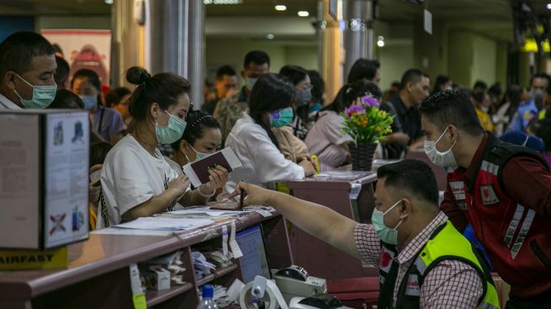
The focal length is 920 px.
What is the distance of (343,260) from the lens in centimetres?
566

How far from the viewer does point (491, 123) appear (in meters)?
14.2

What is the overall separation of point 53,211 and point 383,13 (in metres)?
20.7

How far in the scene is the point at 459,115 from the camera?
4.40 meters

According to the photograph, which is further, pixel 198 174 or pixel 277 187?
pixel 277 187

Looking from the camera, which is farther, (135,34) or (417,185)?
(135,34)

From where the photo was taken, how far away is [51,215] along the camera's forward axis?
2.60 meters

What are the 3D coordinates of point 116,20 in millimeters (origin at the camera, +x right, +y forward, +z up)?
(-1421, 8226, 1197)

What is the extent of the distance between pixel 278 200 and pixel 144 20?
3928 mm

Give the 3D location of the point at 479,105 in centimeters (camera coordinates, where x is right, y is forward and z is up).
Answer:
(329, 1494, 80)

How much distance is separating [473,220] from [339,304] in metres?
0.91

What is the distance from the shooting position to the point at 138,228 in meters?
3.44

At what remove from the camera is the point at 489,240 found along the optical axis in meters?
4.14

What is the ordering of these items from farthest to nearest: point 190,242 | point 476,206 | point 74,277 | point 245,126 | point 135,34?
point 135,34 > point 245,126 > point 476,206 > point 190,242 > point 74,277

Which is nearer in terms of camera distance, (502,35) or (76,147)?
(76,147)

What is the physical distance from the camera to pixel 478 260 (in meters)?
3.54

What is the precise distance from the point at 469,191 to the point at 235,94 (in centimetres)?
404

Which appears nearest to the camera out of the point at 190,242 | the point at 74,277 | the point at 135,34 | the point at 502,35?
the point at 74,277

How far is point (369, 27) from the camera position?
48.8ft

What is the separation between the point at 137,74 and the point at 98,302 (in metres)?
1.63

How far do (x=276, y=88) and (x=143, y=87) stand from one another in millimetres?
1337

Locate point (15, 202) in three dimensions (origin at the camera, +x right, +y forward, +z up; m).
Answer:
(-0.73, 2.58, -0.13)

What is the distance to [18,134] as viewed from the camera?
257cm
